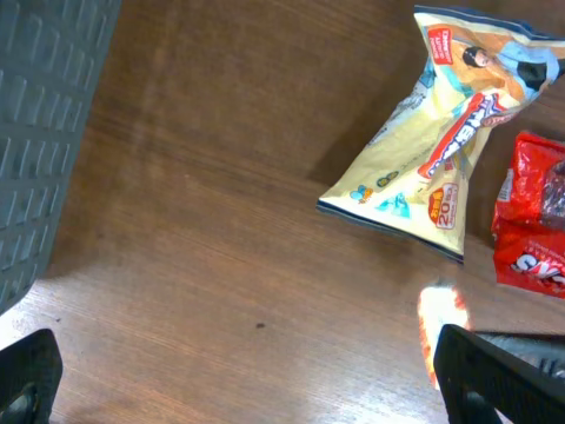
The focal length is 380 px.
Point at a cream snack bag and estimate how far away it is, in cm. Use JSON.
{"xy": [497, 63], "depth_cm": 26.5}
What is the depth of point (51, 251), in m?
0.378
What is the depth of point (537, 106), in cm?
34.9
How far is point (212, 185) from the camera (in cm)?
36.7
